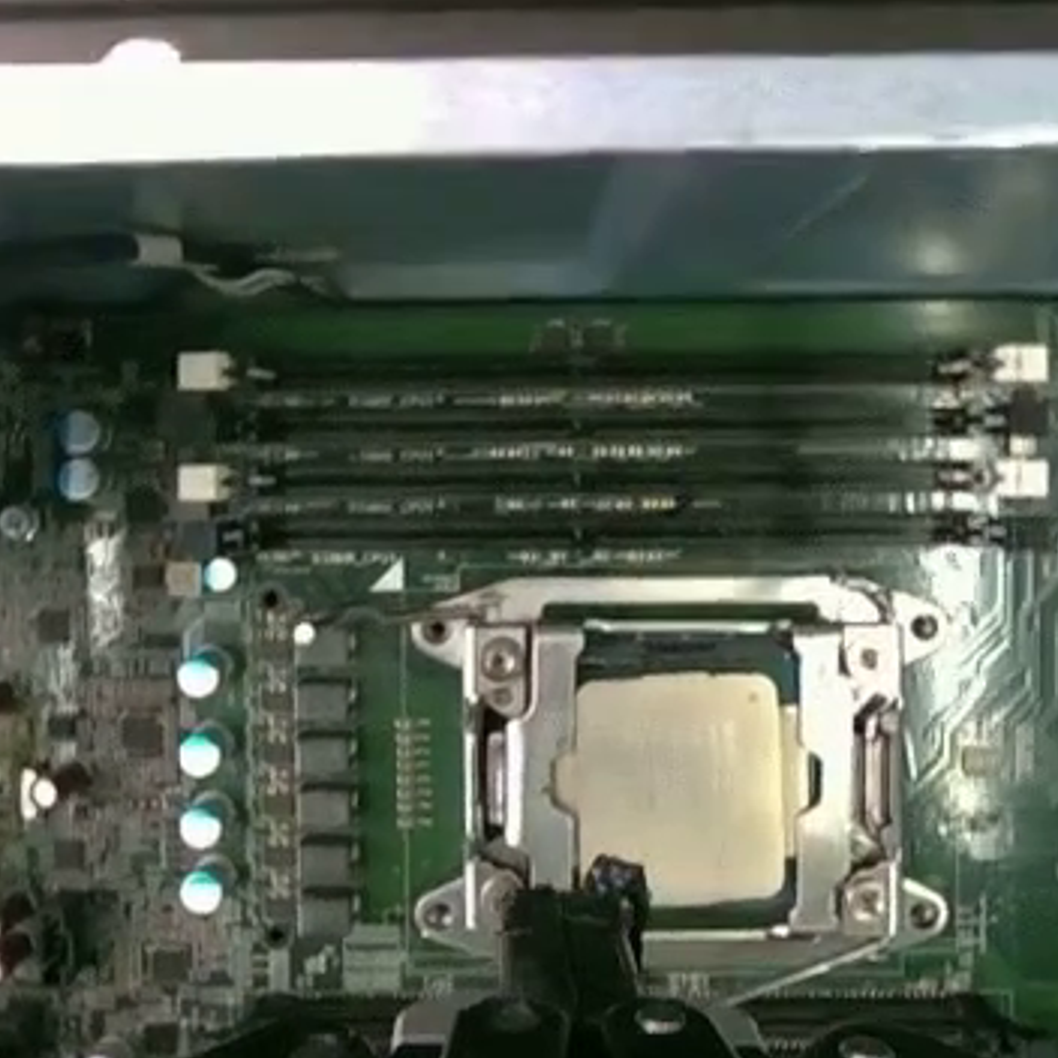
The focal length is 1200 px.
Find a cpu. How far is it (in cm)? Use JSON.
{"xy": [671, 779], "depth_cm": 22.4}
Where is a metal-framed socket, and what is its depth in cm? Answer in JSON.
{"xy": [500, 773], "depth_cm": 22.7}
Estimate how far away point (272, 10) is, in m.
0.082
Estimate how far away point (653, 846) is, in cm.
22.4
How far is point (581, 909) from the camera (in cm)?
14.2
